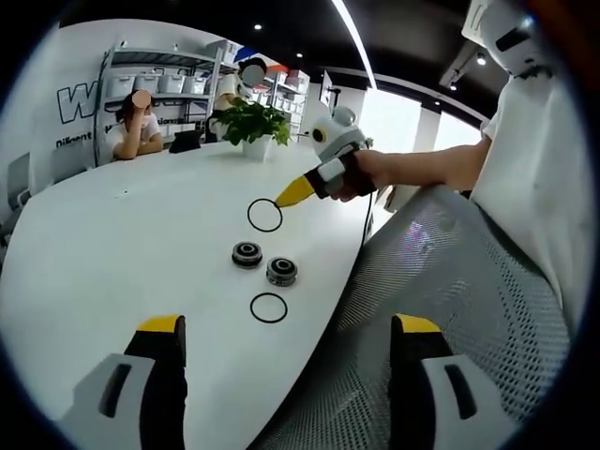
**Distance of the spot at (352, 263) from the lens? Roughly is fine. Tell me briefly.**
Roughly 32 cm from the viewpoint.

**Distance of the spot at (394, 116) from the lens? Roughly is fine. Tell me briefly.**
Roughly 454 cm from the viewpoint.

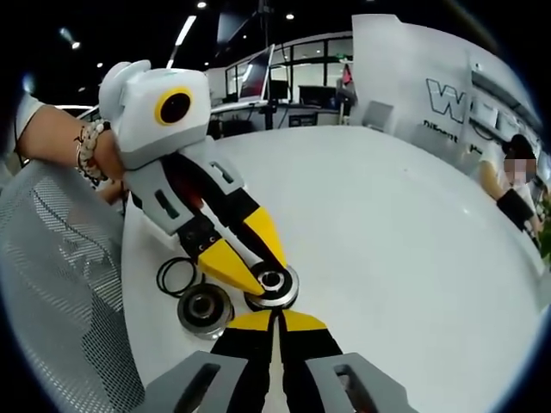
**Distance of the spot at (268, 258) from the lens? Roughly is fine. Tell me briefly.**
Roughly 14 cm from the viewpoint.

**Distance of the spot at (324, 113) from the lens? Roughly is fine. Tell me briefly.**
Roughly 205 cm from the viewpoint.

